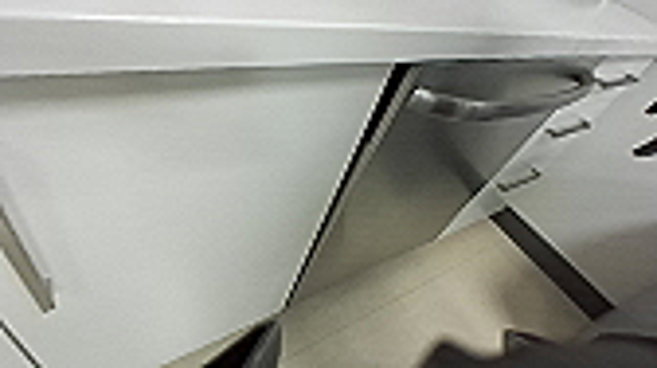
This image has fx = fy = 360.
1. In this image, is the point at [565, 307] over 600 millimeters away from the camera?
Yes
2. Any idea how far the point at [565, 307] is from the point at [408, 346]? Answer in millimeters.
736 millimeters
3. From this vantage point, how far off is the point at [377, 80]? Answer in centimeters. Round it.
45 centimeters
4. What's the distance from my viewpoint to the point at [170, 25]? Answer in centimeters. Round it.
25 centimeters
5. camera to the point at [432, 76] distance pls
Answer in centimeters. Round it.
46 centimeters
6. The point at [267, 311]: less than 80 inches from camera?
Yes
